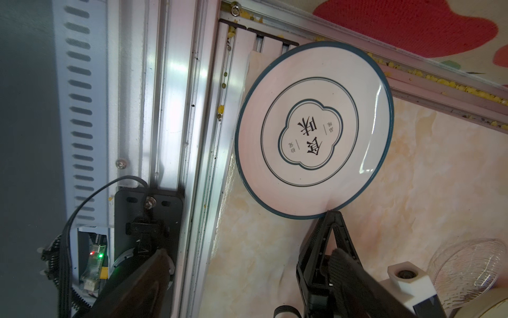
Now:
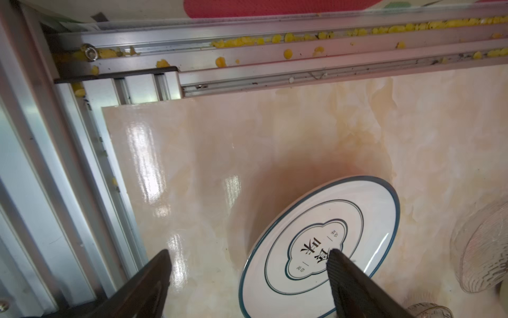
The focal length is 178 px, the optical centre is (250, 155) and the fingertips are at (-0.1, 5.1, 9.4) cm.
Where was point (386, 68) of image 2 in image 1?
[431, 106]
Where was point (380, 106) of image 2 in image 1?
[421, 130]
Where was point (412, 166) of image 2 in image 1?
[425, 186]
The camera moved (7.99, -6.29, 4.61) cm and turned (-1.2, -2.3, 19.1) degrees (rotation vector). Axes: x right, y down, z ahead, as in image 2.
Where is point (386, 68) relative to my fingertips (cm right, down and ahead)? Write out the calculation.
Match in image 1: (431, 106)
Lens distortion: small
With the camera's turn undone = (431, 106) rotated by (1.2, 2.3, -19.1) degrees = (419, 39)
Parallax in x = 419 - 386 = 33 px
Pixels from centre = 419 - 250 = 169 px
Depth = (focal length * move right - pixels from centre * move ahead) / parallax = (178 * 7.99 - 169 * 4.61) / 33 = (1422.22 - 779.09) / 33 = 643.13 / 33 = 19.5 cm
Right of the camera ≈ 15.0 cm
Down from the camera ≈ -8.9 cm
Offset = (right, down, depth) - fingertips = (15.0, -8.9, 19.5) - (-0.1, 5.1, 9.4) = (15.1, -14.0, 10.1) cm
If I closed now, would that point be between the fingertips? no
